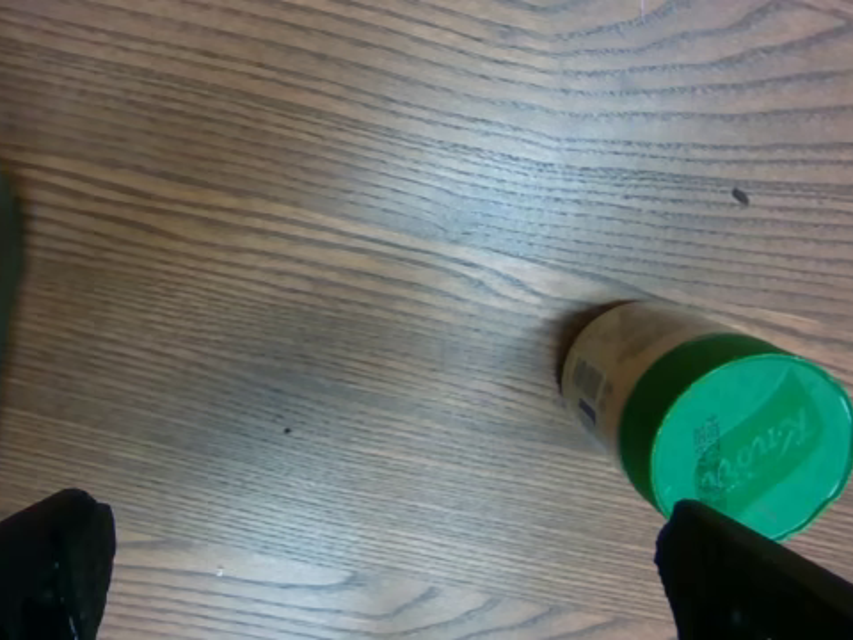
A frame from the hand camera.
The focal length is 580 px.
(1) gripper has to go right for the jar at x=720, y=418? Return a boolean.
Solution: true
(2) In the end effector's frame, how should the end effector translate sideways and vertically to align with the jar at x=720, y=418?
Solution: 0.103m right, then 0.030m down
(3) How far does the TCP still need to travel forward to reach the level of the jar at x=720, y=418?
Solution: about 0.072m
